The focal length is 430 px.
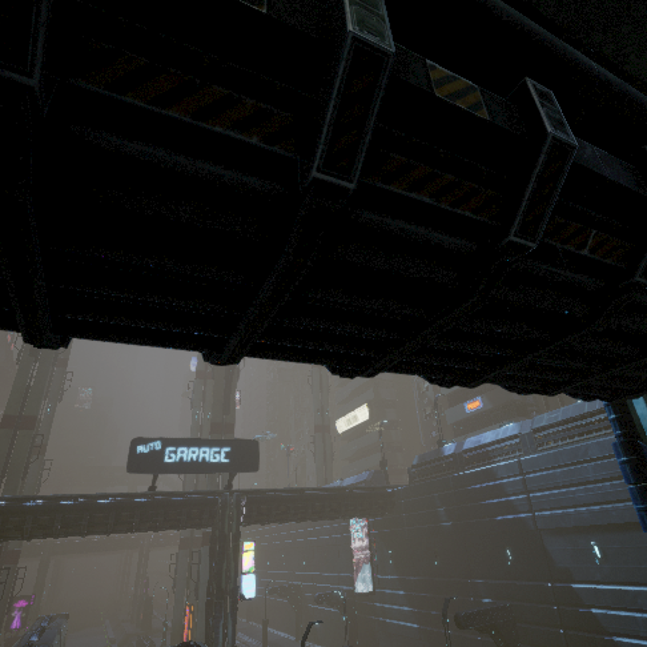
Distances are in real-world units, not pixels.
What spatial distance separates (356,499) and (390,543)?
5.03 meters

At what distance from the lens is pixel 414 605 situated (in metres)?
30.3

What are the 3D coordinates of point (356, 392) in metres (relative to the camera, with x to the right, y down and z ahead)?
(5.46, 10.84, 67.94)

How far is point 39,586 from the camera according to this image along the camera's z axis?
66.1 meters

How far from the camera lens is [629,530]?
18.4 meters

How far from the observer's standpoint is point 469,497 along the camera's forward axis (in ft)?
88.4

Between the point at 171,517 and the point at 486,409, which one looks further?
the point at 486,409

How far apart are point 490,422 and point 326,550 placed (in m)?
20.8

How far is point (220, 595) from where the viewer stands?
88.3 ft

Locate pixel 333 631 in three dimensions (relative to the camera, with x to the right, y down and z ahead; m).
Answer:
(1.11, 28.28, 40.27)

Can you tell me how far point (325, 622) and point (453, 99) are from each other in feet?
162

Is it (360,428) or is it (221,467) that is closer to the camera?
(221,467)

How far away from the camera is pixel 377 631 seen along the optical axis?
34.2 meters

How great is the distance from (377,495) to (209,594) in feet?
43.0

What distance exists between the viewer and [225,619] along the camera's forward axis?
2886cm

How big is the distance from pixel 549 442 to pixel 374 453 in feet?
133

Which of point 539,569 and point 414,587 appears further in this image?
point 414,587

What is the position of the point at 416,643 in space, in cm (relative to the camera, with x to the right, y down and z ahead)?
(653, 2211, 2996)

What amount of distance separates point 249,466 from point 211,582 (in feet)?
27.5

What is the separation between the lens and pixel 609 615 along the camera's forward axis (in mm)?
18537

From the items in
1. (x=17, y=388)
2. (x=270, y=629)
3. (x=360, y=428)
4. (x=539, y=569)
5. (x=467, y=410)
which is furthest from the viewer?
(x=360, y=428)

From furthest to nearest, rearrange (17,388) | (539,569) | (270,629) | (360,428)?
(360,428), (270,629), (17,388), (539,569)

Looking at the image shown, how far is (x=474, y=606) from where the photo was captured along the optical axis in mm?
25557
